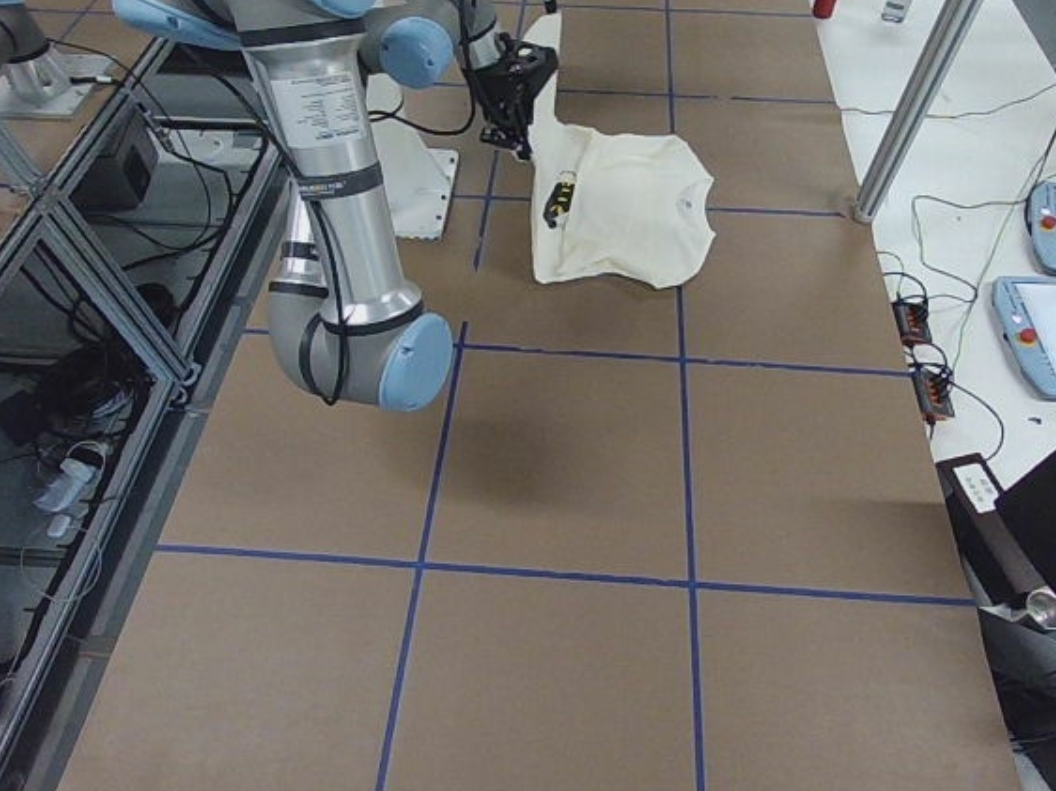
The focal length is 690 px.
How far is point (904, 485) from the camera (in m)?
1.097
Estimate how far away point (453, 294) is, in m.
1.326
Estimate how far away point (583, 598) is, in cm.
99.8
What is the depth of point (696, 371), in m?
1.226
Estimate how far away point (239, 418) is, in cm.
116.3
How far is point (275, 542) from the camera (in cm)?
104.4
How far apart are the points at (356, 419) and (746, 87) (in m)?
1.257
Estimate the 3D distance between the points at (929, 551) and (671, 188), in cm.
86.6
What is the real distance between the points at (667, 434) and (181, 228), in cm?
207.8
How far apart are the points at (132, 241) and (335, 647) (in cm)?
206.1
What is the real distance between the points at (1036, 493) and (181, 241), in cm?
253.9
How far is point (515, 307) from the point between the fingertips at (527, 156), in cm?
30.0
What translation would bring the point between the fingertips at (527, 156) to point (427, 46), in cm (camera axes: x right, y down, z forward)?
-10.2, -2.9, -31.5
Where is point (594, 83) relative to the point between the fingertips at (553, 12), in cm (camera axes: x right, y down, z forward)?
10.3, -0.8, 35.8
